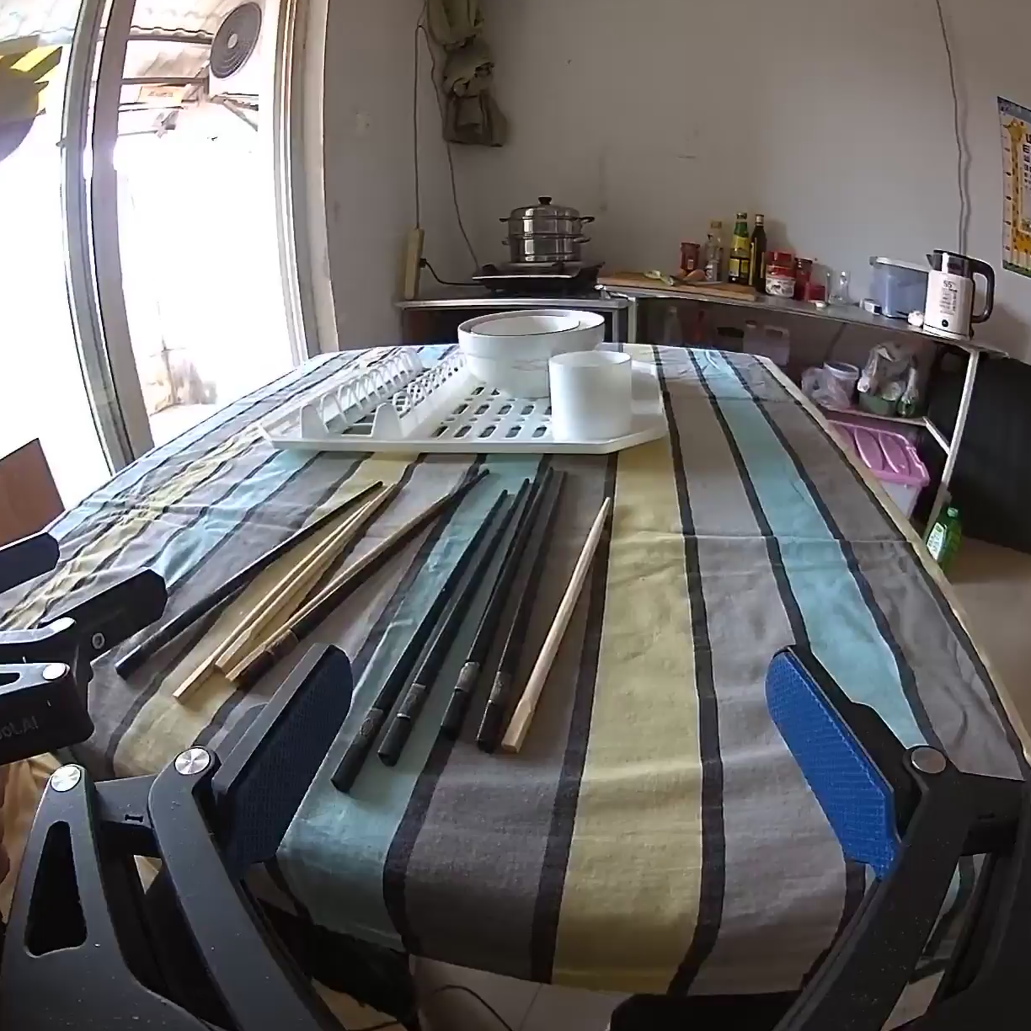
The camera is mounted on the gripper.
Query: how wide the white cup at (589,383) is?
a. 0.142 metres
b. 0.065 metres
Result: b.
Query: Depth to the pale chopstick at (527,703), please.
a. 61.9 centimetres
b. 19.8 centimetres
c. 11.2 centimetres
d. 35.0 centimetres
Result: b.
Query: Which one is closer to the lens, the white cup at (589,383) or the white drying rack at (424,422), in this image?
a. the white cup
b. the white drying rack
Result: a.
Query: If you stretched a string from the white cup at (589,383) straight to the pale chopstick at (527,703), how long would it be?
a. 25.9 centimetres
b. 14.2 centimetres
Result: a.
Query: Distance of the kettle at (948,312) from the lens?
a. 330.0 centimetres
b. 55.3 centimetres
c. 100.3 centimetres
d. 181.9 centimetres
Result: c.
